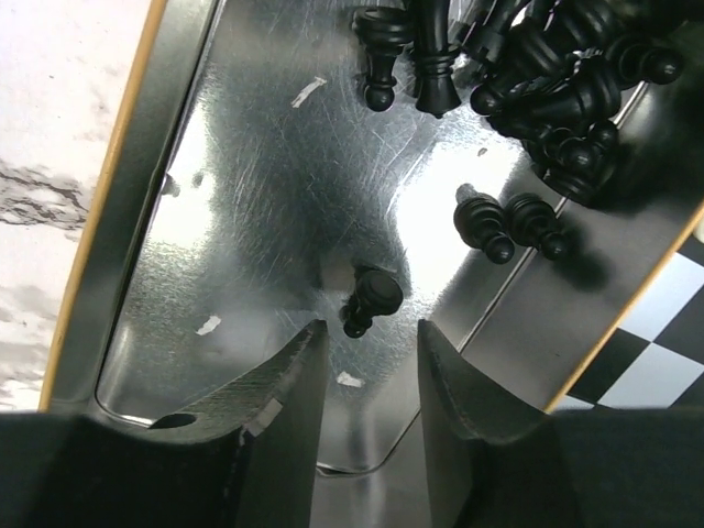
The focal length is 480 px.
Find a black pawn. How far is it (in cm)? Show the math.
Position in the image: (479, 213)
Edge pixels: (461, 238), (504, 225)
Size in the image = √((504 − 461)² + (238 − 225)²) = 45 px
Physical size ≈ 1.4 cm
Distance from the camera = focal length × physical size / size in the image = 480 × 1.4 / 45 = 14.9 cm
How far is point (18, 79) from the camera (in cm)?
11.8
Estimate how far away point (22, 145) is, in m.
0.125
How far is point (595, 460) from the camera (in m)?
0.032
